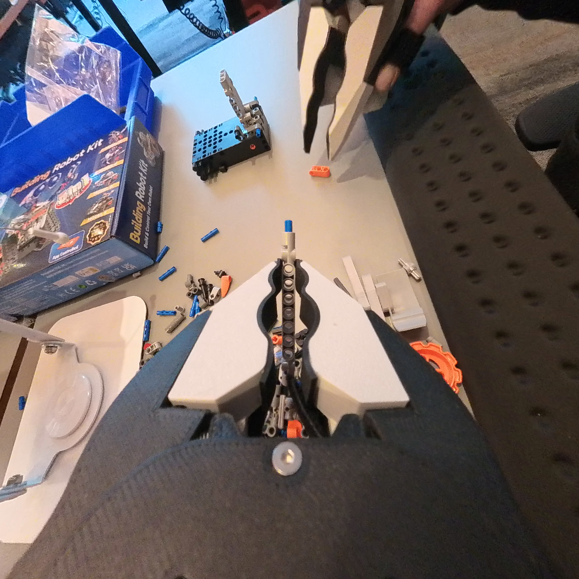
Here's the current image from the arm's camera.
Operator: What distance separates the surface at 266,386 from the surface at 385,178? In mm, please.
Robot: They're about 245 mm apart.
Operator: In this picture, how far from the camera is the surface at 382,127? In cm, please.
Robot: Maybe 24.9 cm.
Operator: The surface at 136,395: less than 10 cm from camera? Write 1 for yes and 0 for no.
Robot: 1
